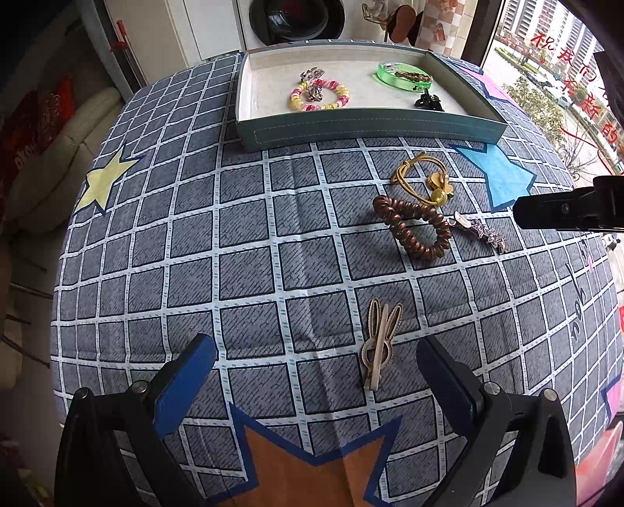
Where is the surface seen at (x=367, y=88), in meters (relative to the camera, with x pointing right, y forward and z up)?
(0.063, 0.225, 0.213)

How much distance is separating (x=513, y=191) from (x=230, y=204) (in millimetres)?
274

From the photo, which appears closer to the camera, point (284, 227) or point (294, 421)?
point (294, 421)

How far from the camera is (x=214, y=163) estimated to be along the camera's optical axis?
190 mm

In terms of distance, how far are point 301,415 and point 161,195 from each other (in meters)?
0.211

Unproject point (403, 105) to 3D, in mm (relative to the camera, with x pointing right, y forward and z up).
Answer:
(100, 213, 182)

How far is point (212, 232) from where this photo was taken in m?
0.166

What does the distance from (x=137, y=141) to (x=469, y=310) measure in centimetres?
40.1

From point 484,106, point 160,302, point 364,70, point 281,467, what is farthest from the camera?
point 364,70

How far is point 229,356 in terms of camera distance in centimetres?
13.5

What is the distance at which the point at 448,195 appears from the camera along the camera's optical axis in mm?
171

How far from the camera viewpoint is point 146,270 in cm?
15.7

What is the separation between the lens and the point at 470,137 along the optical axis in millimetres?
193

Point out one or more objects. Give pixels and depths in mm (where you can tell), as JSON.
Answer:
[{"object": "washing machine", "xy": [296, 19]}, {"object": "teal tray", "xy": [371, 127], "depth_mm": 183}, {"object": "star clip", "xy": [484, 231], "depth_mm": 153}, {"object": "beige rabbit-ear clip", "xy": [380, 339], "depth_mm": 135}, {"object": "green bangle", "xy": [405, 76]}, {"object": "brown spiral hair tie", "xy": [413, 226]}]

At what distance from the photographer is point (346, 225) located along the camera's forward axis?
0.164m

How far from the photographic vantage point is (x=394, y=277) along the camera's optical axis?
0.149 m

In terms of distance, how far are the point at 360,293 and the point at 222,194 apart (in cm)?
13.0

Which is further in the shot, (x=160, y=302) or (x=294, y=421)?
(x=160, y=302)
